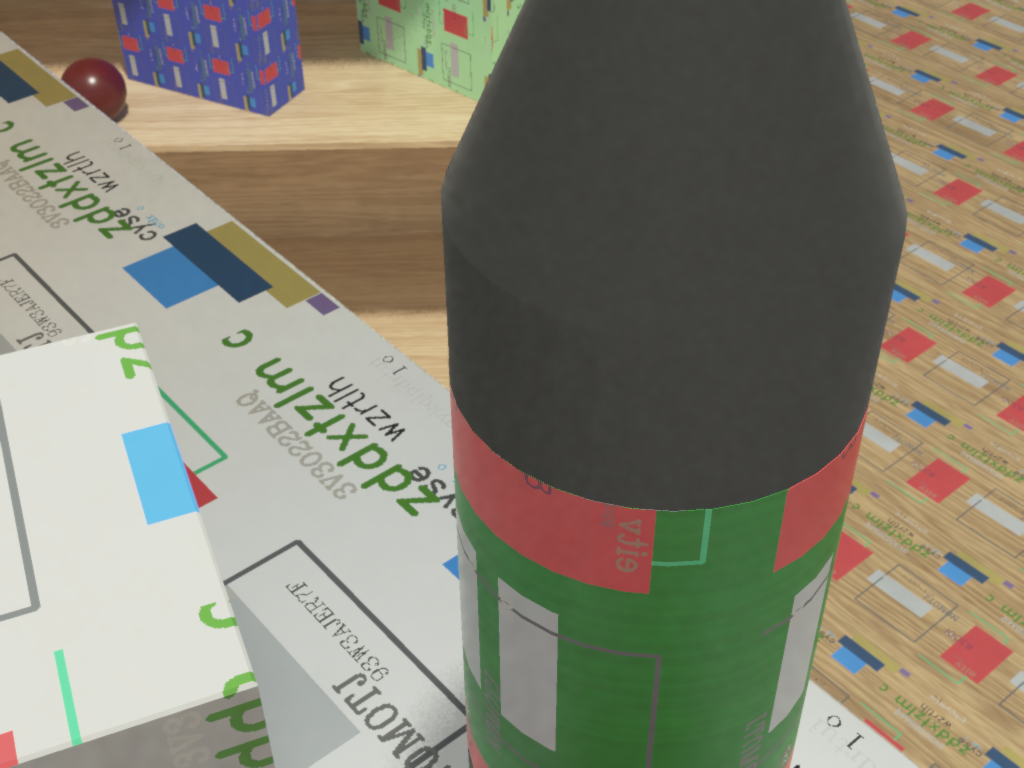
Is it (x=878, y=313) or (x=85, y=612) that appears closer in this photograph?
(x=878, y=313)

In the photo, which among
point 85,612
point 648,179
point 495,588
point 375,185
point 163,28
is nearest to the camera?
point 648,179

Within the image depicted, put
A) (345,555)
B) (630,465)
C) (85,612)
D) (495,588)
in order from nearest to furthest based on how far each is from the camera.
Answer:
(630,465) < (495,588) < (85,612) < (345,555)

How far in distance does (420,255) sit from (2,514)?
1.231 m

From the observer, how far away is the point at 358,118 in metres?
1.199

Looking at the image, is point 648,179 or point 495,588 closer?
point 648,179

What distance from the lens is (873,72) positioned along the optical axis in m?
2.468

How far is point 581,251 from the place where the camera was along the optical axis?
194mm

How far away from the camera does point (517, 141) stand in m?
0.198

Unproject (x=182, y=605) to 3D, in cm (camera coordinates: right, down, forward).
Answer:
(-7.1, 4.8, 29.1)

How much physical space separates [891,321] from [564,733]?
1731 mm

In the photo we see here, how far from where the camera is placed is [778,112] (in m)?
0.186

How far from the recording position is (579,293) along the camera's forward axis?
0.641 feet

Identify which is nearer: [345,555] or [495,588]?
[495,588]

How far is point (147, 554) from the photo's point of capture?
0.994ft

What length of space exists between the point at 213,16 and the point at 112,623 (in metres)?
0.963

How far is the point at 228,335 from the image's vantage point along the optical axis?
19.46 inches

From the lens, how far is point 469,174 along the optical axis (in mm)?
210

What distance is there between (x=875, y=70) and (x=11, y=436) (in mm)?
2356

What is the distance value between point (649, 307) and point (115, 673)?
0.492 ft

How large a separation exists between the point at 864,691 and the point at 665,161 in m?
1.333

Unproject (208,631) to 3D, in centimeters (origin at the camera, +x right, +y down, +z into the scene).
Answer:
(-6.4, 5.2, 28.6)

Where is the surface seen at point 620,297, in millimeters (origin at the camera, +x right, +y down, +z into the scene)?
(16, -12, 193)
